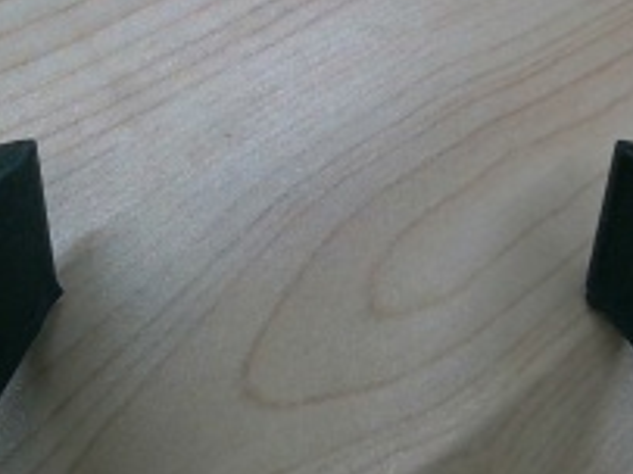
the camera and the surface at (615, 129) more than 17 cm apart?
No.

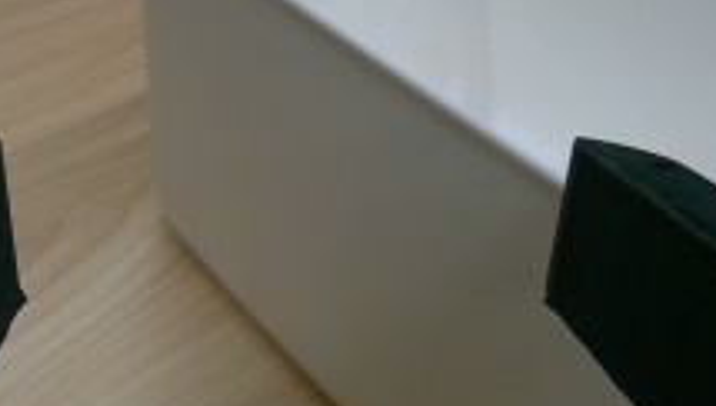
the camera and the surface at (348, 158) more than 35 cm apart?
No.

